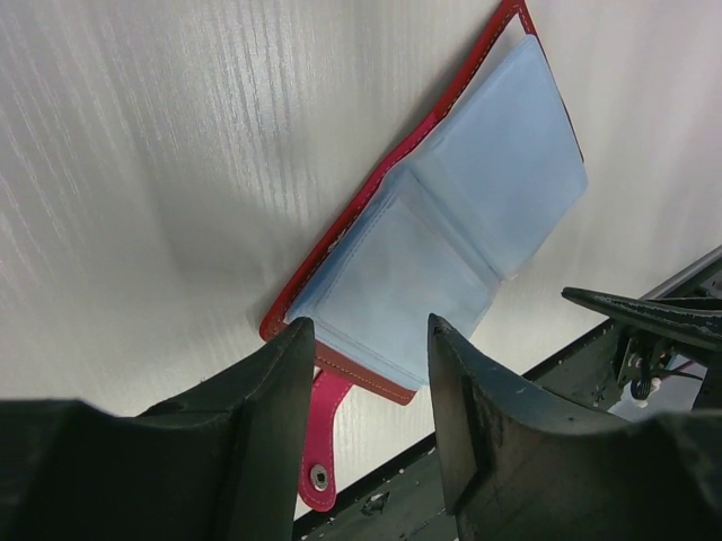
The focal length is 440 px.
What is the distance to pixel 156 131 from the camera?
0.375 ft

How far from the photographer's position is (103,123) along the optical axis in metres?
0.107

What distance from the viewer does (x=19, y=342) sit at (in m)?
0.117

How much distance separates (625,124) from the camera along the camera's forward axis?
24.1 cm

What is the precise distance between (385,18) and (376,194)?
0.183 ft

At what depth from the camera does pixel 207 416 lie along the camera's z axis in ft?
0.222

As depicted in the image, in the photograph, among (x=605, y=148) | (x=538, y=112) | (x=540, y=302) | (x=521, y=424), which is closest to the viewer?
(x=521, y=424)

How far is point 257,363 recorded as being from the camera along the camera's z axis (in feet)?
0.332

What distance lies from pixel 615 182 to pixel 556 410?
235mm

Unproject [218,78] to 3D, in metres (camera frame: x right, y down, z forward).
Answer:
(-0.040, -0.052, 0.118)

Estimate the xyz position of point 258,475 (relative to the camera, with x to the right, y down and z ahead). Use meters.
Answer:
(-0.019, 0.037, 0.079)

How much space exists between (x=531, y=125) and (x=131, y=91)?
150 millimetres

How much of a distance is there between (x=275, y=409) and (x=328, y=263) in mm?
73

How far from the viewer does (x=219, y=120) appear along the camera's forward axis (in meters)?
0.122

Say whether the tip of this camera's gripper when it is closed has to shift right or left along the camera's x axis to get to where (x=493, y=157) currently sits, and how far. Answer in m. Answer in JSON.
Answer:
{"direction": "right", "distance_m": 0.050}

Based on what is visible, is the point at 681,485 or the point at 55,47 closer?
the point at 681,485

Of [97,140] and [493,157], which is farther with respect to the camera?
[493,157]

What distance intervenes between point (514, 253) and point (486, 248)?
23 millimetres

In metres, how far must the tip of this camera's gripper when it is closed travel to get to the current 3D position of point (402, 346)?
0.047

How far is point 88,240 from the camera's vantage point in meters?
0.116

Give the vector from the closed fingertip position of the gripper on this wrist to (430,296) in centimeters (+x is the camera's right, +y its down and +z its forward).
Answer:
(2.7, -0.8, 4.2)

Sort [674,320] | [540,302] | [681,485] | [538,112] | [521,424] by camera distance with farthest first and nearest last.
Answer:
[540,302] → [538,112] → [674,320] → [521,424] → [681,485]

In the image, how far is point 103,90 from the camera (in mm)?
104

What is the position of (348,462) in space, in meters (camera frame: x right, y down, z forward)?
(-0.010, 0.098, 0.225)

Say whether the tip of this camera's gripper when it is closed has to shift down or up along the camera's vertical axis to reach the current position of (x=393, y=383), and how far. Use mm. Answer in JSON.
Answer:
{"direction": "down", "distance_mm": 33}

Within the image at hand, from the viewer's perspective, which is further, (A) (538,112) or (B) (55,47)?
(A) (538,112)

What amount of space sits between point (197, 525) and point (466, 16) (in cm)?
16.6
